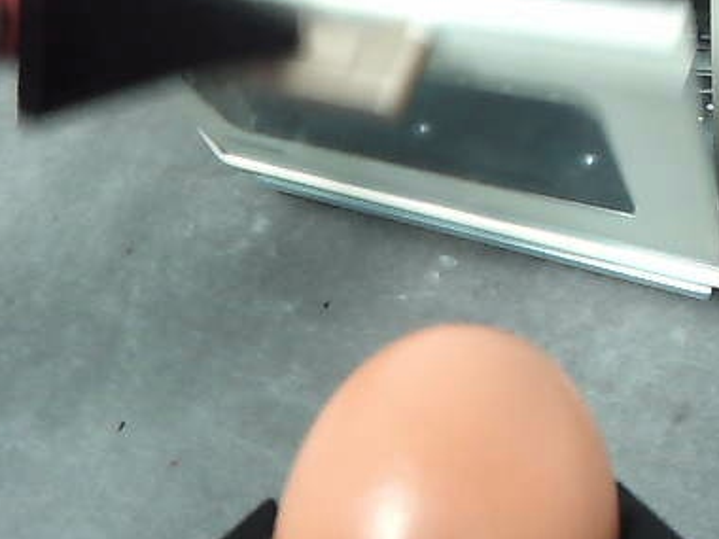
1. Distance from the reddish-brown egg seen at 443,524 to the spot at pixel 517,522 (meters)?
0.008 m.
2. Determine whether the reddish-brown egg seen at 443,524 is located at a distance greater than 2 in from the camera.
Yes.
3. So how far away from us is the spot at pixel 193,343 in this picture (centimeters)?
47.2 cm.
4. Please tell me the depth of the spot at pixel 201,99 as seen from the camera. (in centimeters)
46.9 cm.
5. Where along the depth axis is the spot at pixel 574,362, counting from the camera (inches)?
15.2 in.
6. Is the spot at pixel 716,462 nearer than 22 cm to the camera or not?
No.
